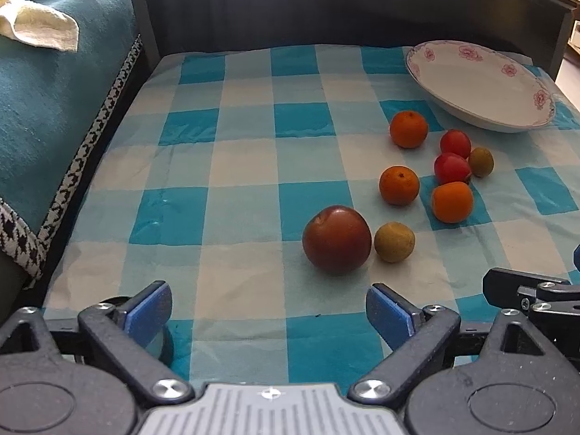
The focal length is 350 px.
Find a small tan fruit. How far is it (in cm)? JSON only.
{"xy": [395, 241], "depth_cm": 20.8}
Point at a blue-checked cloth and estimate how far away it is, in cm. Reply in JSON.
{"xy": [239, 172], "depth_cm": 28.2}
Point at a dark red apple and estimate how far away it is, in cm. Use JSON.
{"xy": [337, 239], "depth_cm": 19.7}
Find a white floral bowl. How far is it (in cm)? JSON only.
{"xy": [480, 89], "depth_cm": 33.0}
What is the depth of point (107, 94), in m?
0.32
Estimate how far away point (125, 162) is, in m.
0.30
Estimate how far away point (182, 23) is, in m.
0.39
